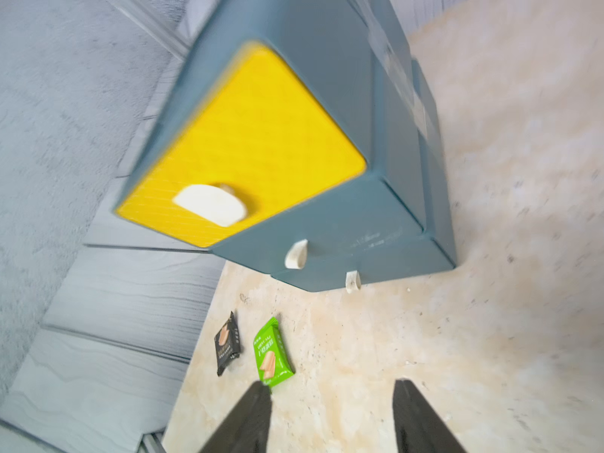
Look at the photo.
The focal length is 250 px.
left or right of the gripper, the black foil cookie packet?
left
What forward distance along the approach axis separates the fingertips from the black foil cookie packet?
228 mm
